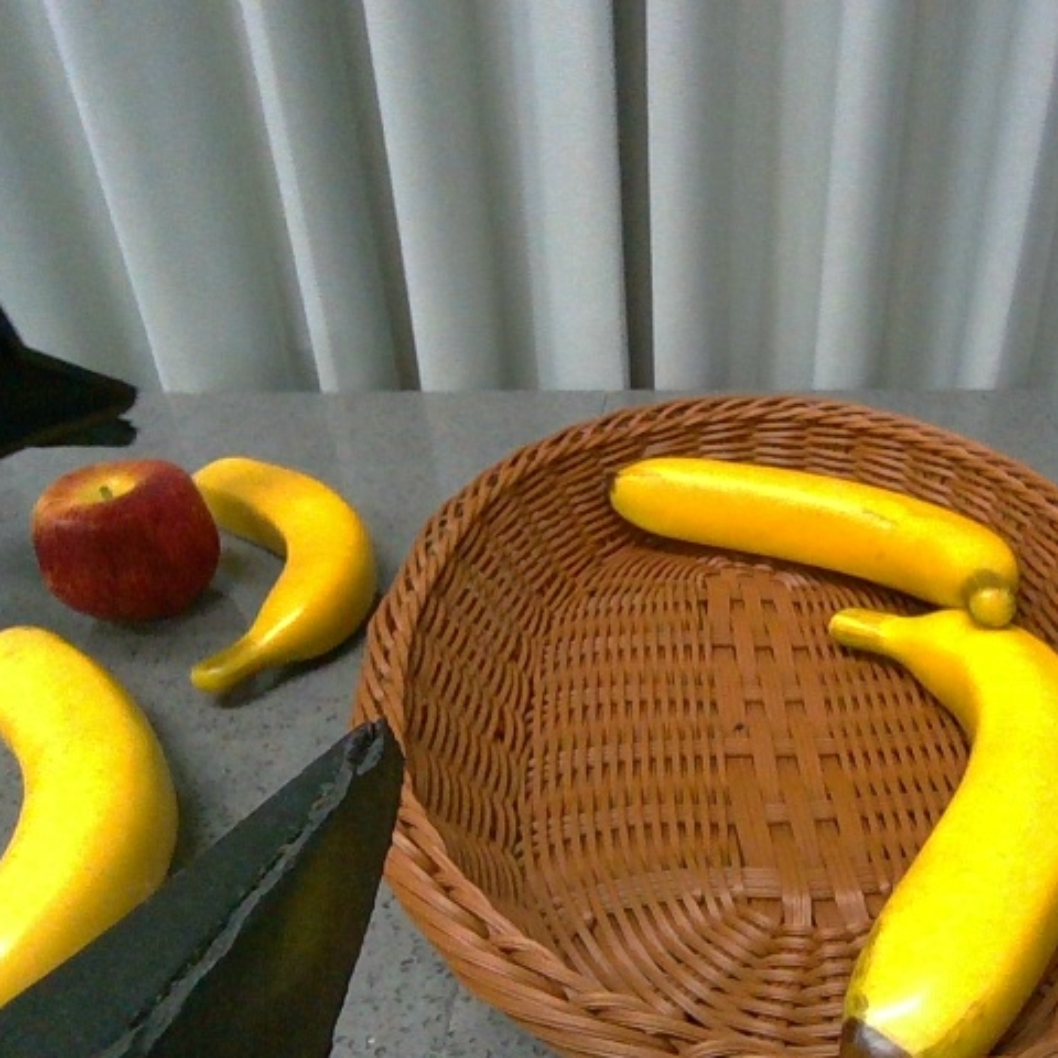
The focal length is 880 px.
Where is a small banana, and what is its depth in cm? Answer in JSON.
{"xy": [889, 538], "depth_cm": 35.3}
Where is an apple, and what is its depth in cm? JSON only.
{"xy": [124, 538], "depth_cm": 35.9}
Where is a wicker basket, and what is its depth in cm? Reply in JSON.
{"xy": [668, 803], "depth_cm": 28.3}
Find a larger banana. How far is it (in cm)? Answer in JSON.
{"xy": [968, 931], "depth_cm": 19.5}
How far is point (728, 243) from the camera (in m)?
0.616
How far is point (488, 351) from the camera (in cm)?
65.8
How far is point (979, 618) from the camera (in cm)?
31.7
